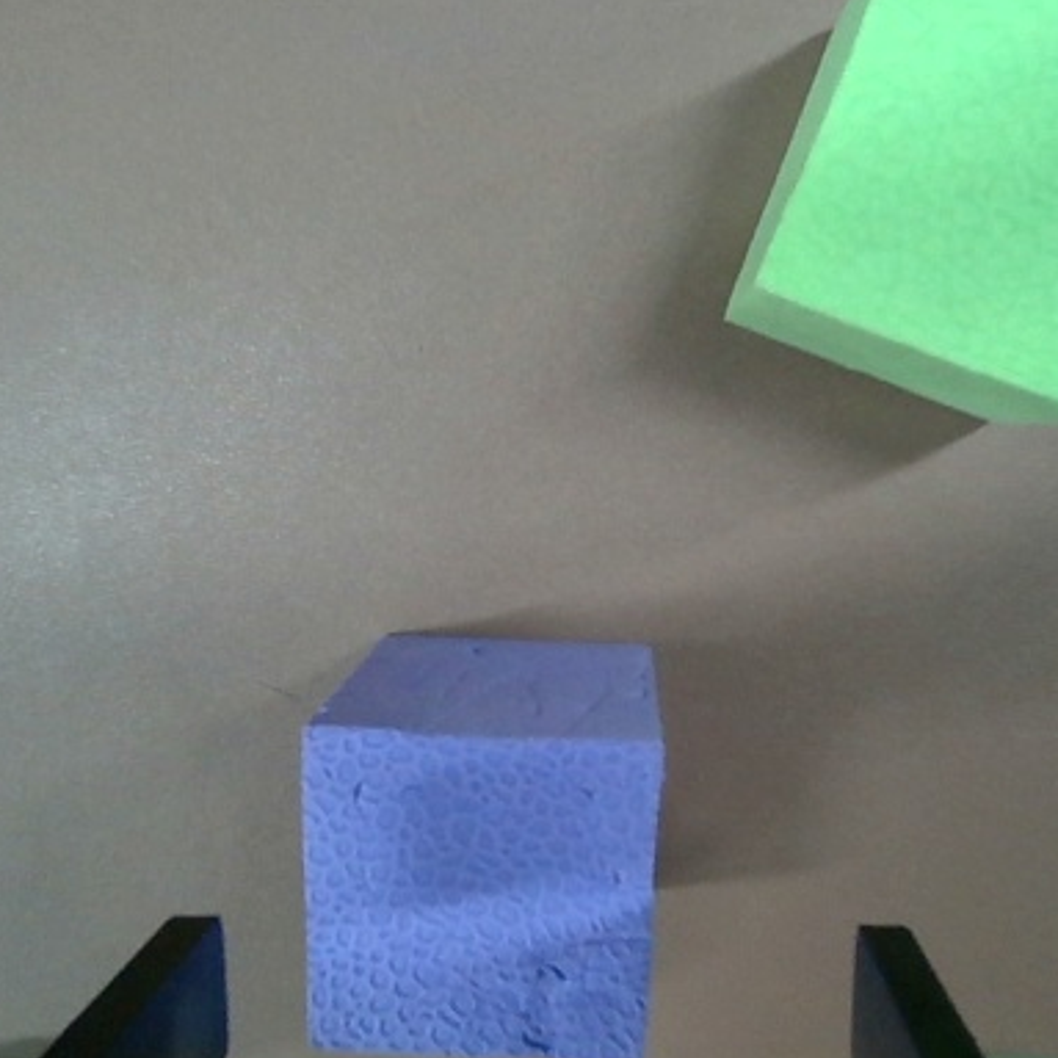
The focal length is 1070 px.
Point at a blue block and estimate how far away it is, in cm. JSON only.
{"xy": [479, 769], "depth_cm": 17.5}
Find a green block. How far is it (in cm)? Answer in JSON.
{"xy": [1031, 125], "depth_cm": 15.4}
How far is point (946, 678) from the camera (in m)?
0.23
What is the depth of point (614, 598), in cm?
23.1
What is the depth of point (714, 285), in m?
0.22
